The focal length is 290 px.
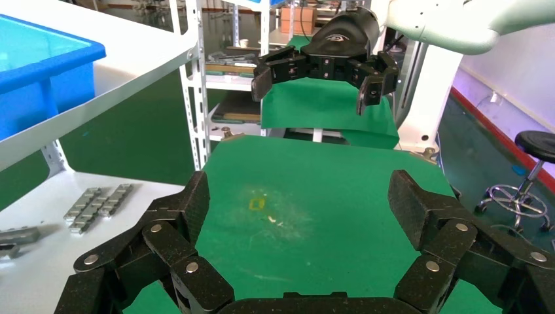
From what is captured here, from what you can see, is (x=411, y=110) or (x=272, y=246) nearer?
(x=272, y=246)

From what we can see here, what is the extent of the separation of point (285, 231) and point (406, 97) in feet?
5.39

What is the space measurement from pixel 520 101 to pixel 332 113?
229.7 centimetres

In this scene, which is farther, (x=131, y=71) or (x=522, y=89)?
(x=522, y=89)

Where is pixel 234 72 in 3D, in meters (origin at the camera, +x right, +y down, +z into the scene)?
(-0.257, -0.521, 1.676)

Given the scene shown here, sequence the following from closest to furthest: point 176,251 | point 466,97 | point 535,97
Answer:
point 176,251 → point 535,97 → point 466,97

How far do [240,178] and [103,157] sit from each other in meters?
1.90

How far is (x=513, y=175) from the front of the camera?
2.23m

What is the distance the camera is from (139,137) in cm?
237.5

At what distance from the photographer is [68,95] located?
0.31m

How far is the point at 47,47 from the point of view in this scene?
0.36m

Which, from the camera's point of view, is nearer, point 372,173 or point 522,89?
point 372,173

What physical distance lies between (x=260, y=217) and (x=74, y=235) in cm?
44.3

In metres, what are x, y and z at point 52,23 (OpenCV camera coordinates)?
(-0.483, -0.294, 0.602)

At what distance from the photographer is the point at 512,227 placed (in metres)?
1.75

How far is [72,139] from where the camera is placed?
230.6 cm

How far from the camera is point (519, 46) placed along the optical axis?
2.67 m

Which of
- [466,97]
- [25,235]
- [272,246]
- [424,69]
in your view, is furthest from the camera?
[466,97]

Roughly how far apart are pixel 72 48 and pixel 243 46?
6.463ft

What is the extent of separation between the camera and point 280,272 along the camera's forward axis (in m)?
0.46

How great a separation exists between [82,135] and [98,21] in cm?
213.8

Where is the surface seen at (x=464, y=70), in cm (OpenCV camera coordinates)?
(229.6, -111.5, 348.2)

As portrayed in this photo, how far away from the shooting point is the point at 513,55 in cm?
272.7
